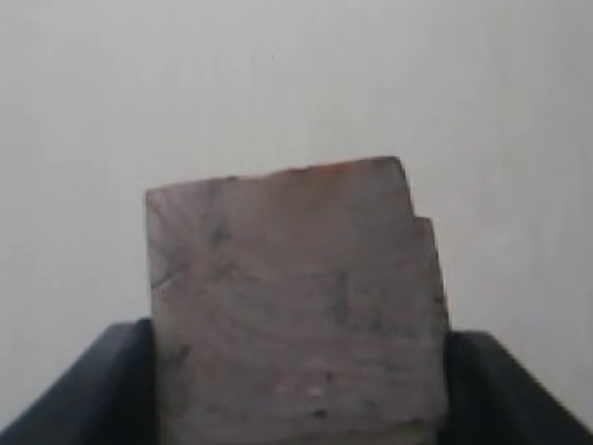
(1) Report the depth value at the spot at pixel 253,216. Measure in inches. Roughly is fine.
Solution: 5
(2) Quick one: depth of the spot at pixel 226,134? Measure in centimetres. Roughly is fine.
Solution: 38
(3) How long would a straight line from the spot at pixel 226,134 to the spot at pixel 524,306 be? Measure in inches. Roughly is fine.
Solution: 6
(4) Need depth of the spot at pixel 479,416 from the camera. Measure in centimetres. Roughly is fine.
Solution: 9
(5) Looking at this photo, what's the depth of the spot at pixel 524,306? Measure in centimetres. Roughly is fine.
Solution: 35
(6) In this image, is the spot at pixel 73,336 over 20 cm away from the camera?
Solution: yes
